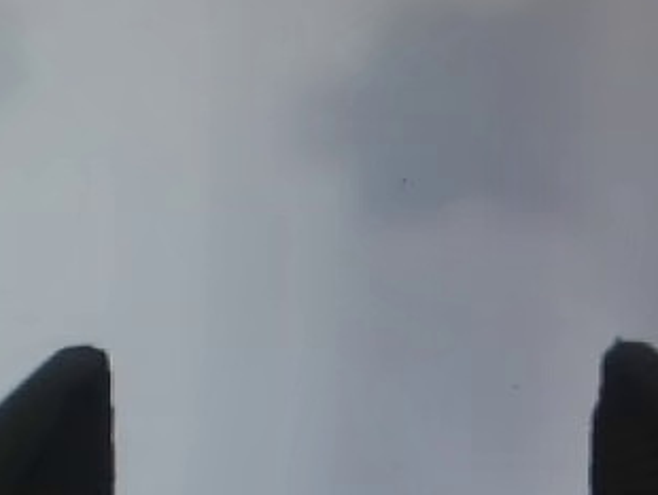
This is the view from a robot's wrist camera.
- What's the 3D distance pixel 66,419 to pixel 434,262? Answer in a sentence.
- As the crow flies, pixel 66,419 to pixel 434,262 is 215 mm.
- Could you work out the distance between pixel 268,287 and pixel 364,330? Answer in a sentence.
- Measured in 3D, the distance from pixel 268,287 to pixel 364,330 is 30 mm.
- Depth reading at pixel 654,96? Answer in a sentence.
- From the viewpoint of this photo, pixel 654,96 is 323 mm away.
